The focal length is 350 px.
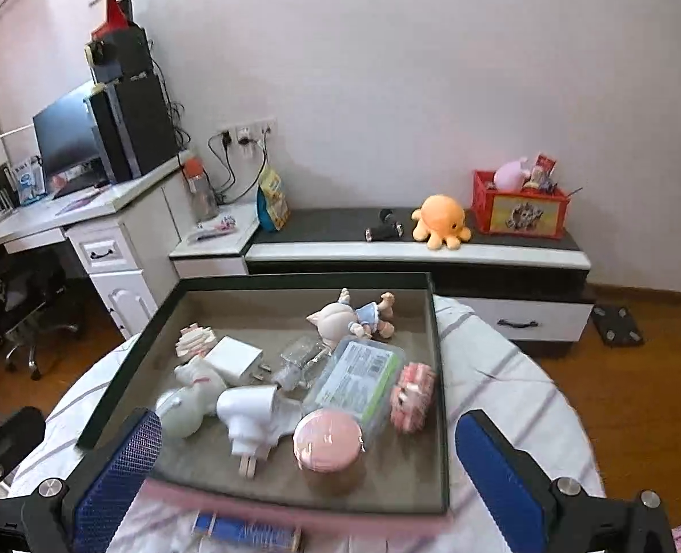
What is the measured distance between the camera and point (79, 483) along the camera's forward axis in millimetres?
55

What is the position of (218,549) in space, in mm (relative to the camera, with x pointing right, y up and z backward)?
(-83, -194, -184)

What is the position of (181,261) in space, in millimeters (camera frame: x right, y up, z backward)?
(-569, 64, -1184)

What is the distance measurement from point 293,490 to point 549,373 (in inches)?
47.55

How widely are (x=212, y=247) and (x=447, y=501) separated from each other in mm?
1149

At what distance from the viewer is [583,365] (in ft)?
3.60

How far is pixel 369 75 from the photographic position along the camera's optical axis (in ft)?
3.61

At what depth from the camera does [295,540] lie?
0.18 m

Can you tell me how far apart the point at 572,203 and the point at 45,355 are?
2.67 m

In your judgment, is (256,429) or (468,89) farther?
(468,89)

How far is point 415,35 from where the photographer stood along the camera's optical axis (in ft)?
3.25

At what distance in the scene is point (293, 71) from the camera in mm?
1119

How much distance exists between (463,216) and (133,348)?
39.89 inches

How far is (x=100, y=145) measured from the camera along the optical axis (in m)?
0.98

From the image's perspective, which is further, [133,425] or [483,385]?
[483,385]

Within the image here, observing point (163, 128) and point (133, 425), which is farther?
point (163, 128)

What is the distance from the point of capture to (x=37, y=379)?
124.4cm
